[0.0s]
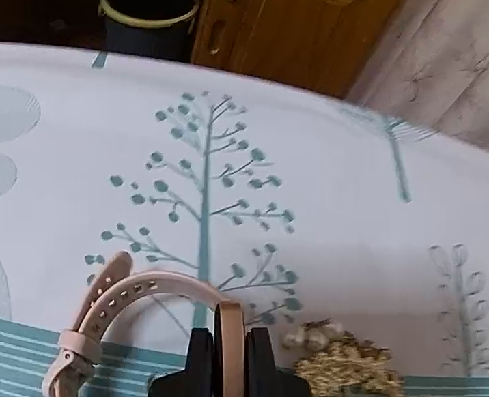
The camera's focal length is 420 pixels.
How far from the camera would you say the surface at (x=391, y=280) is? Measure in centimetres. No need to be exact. 18
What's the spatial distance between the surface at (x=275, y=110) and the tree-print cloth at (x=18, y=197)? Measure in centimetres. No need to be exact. 13
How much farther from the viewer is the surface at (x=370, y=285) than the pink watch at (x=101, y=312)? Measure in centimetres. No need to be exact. 5
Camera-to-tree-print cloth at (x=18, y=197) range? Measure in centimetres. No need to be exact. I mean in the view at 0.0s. 16
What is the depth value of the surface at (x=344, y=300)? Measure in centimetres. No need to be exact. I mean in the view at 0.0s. 17
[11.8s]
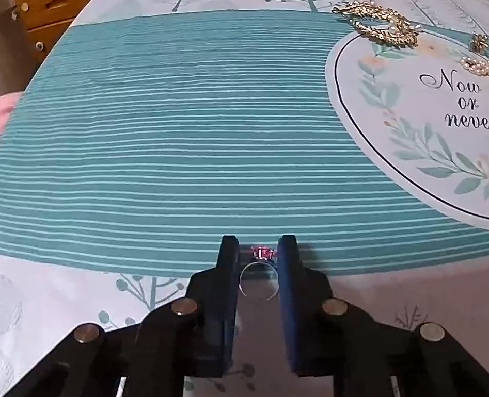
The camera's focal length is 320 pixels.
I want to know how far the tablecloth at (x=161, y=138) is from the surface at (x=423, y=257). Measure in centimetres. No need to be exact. 15
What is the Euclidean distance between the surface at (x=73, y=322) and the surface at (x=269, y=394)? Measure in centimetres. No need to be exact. 9
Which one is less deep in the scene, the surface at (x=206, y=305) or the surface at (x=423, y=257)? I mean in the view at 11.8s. surface at (x=206, y=305)
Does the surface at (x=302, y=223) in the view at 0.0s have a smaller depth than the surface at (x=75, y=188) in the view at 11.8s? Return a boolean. False
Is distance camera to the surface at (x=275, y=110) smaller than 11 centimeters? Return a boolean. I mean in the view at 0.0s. False
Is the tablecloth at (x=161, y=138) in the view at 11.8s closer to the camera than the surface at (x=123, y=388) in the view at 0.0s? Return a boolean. False
